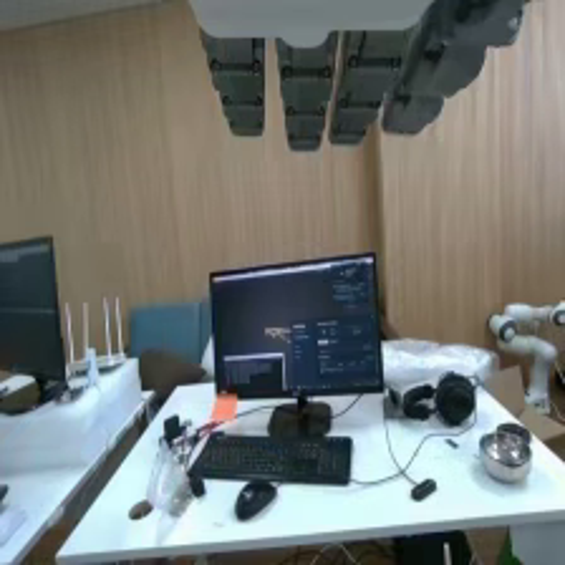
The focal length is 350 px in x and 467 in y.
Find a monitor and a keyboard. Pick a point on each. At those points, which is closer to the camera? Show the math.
Monitor: pixel (296, 331), depth ~ 112.0 cm
Keyboard: pixel (235, 457), depth ~ 99.8 cm
Compare the depths: 99.8 < 112.0
Closer: keyboard
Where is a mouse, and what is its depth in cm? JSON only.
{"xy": [253, 498], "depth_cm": 82.6}
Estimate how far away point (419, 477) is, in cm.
86.1
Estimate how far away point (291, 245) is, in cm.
284.1
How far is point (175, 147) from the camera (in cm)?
283.3
